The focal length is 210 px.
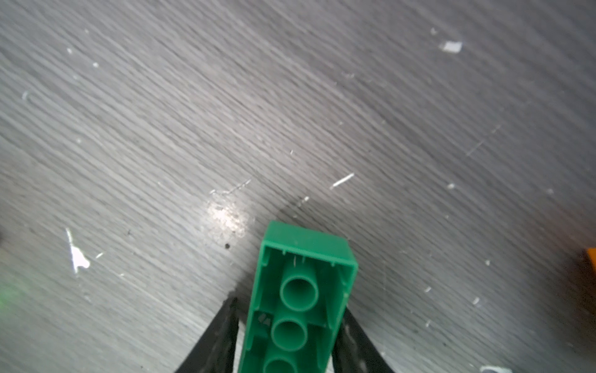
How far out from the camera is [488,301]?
8.9 cm

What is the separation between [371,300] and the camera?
93mm

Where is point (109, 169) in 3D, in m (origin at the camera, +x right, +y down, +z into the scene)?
(-0.076, -0.008, 0.090)

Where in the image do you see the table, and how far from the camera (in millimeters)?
[161,129], 85 millimeters

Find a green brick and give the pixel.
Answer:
(304, 252)

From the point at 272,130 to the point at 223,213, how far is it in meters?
0.039

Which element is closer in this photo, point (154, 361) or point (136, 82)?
point (136, 82)

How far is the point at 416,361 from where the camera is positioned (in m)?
0.097

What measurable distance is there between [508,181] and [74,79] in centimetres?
17.4

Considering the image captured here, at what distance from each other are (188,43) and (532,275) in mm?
162

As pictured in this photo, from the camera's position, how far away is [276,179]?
3.37 inches

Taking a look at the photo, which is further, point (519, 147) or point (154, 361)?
point (154, 361)

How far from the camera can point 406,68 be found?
75 mm

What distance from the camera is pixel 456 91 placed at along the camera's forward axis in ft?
0.247

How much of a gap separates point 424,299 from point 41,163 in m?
0.177

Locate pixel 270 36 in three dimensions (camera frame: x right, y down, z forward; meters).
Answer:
(-0.006, -0.051, 0.076)

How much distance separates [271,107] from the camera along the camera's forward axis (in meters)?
0.080

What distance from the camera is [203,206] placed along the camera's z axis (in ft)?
0.295
